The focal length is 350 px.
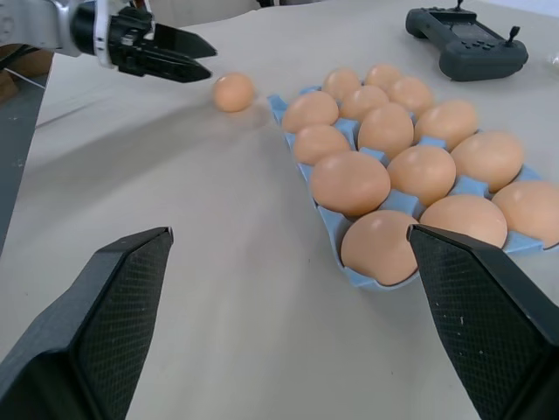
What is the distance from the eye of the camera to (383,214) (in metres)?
0.18

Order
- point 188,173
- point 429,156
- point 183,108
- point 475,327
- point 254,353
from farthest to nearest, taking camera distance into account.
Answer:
1. point 183,108
2. point 188,173
3. point 429,156
4. point 254,353
5. point 475,327

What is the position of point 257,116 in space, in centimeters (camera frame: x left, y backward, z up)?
(1.9, -37.6, 10.2)

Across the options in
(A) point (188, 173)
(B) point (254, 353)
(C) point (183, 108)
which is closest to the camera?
(B) point (254, 353)

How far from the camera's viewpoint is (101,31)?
0.30m

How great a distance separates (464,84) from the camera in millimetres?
398

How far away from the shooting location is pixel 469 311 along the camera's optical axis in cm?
7.2

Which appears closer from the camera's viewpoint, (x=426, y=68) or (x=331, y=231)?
(x=331, y=231)

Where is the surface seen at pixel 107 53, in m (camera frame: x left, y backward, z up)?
(0.156, -0.319, 0.147)

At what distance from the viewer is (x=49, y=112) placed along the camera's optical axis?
424mm

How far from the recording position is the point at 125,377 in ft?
0.23

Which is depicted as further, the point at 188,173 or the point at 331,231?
the point at 188,173

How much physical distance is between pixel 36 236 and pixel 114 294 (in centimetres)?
24.7

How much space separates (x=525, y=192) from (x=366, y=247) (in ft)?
0.34

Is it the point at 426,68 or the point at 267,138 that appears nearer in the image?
the point at 267,138

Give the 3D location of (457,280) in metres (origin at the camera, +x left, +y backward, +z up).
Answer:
(-0.042, -0.078, -0.016)

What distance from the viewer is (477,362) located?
70 millimetres

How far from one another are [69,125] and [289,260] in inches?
12.81

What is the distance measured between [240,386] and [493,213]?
0.523ft

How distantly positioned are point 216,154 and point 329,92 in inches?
4.77

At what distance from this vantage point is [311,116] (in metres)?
0.28

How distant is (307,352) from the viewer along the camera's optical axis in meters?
0.18
